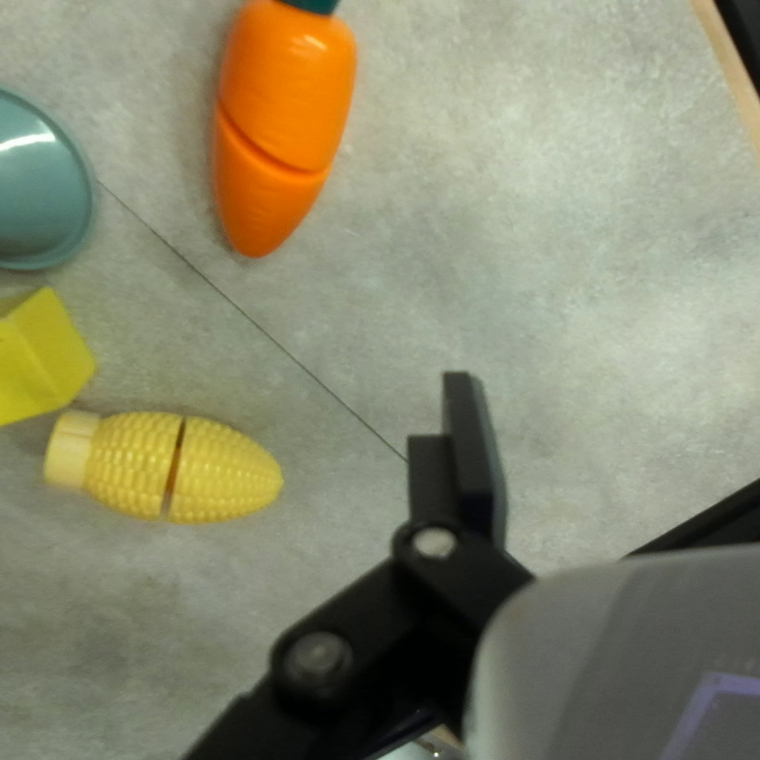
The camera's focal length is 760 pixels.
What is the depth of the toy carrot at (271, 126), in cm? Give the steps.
True span ≈ 3.3 cm
Edges: (215, 119), (342, 135)
Span in the image = sqrt((342 - 215)^2 + (135 - 119)^2) = 128 px
Distance from the camera = focal length * true span / span in the image = 760 * 3.3 / 128 = 19.6 cm
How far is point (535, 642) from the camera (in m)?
0.074
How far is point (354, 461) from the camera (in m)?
0.299
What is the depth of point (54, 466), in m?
0.244
